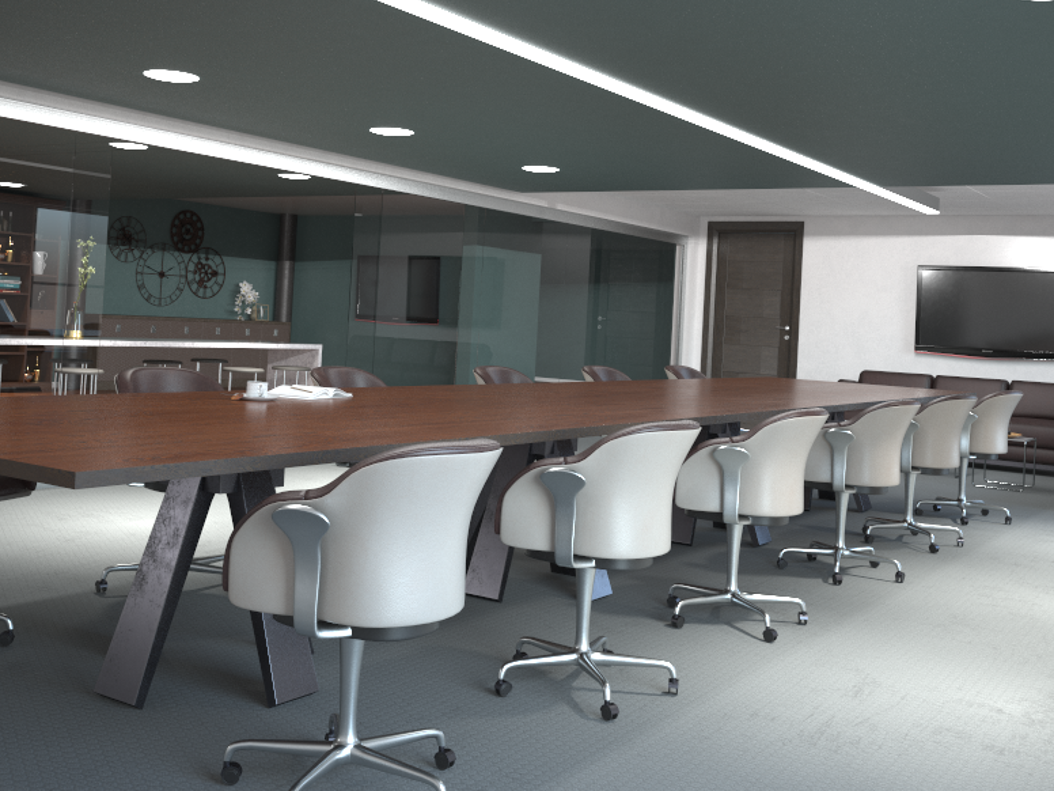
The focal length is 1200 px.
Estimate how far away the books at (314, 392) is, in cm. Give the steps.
Endpoints: (268, 391), (351, 394)
True span ~ 28.6 cm
Span in the image = sqrt((351 - 268)**2 + (394 - 391)**2) = 83 px
Distance = focal length * true span / span in the image = 1200 * 28.6 / 83 = 413.5 cm
